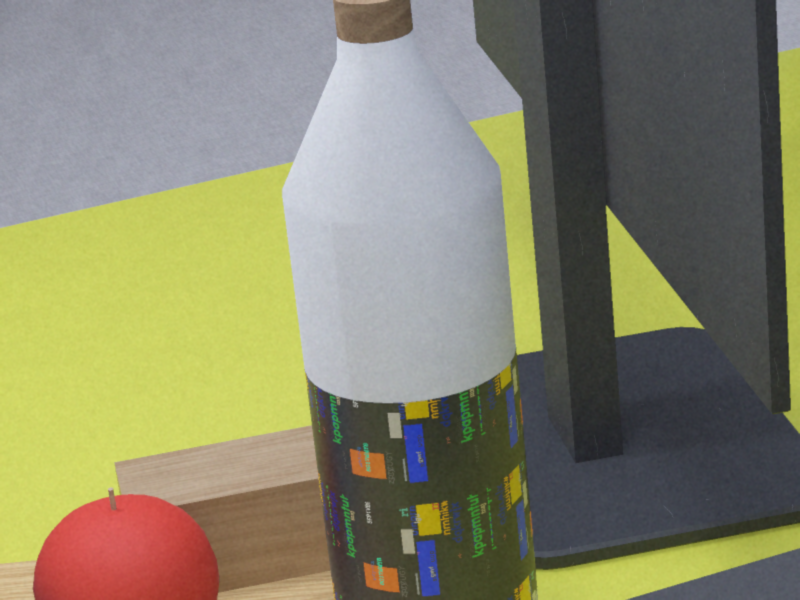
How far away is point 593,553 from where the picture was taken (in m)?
1.113

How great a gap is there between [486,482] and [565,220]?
21.1 cm

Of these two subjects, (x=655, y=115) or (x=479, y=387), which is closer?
(x=479, y=387)

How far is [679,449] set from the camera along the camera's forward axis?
1.190 m

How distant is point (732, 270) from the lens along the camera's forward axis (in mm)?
947

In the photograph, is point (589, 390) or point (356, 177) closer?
point (356, 177)

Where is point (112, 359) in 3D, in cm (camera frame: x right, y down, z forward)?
(-16.8, 3.5, 138.3)

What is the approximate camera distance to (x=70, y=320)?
144.1 cm

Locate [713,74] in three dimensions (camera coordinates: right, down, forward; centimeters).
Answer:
(12.3, -8.9, 92.7)

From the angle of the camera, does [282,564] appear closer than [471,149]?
No

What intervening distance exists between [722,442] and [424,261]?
32.9 cm

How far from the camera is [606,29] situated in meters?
1.083

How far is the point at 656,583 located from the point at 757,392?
0.181 metres

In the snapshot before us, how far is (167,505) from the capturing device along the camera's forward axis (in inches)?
41.61

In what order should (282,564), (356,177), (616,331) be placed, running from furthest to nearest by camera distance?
1. (616,331)
2. (282,564)
3. (356,177)

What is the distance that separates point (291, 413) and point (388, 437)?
354mm

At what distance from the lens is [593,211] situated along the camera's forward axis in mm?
1136

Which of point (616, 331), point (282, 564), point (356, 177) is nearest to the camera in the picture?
point (356, 177)

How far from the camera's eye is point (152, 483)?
1121 mm

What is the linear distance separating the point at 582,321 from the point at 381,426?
0.238 metres

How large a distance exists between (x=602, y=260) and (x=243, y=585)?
9.20 inches

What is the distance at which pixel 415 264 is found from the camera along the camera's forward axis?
91.4 centimetres

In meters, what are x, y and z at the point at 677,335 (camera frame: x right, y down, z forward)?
(0.154, 0.020, 1.313)
